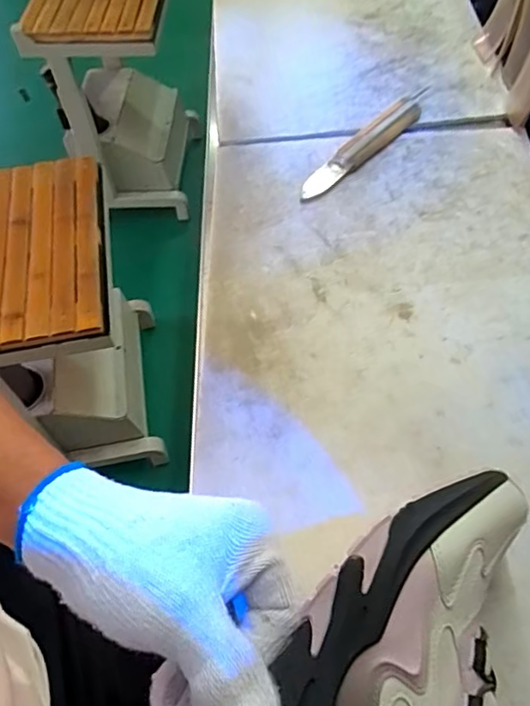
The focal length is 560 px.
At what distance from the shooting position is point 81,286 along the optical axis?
0.804 metres

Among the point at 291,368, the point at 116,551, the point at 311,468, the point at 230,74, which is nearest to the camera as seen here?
the point at 116,551

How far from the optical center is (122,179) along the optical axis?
1.482 meters

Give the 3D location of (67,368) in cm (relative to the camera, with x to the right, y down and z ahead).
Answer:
(-38.1, 3.1, 108.3)

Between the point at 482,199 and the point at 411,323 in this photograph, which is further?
the point at 482,199

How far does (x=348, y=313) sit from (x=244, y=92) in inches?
12.17

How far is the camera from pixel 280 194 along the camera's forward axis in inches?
20.26

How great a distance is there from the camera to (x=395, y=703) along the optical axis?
237mm

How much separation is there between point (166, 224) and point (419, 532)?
4.623 feet

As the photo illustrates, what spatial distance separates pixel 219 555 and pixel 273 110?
0.474 metres

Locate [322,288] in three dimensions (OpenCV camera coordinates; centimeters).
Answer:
(4.6, -5.2, 45.4)

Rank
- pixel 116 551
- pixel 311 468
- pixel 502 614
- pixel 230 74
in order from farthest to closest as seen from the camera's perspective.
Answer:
pixel 230 74, pixel 311 468, pixel 502 614, pixel 116 551

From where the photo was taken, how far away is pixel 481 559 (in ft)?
0.855

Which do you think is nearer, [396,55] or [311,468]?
[311,468]

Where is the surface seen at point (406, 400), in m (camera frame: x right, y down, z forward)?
(0.099, 0.034, 0.396)

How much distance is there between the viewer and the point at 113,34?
116.0cm

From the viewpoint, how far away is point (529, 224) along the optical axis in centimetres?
47.2

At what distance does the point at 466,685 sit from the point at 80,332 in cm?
64.4

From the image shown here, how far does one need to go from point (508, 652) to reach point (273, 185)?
1.330 ft

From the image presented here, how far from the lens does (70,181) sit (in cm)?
92.4

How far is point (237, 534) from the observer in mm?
271

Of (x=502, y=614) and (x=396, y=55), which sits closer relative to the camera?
(x=502, y=614)

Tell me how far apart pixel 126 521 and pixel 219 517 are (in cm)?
4.4
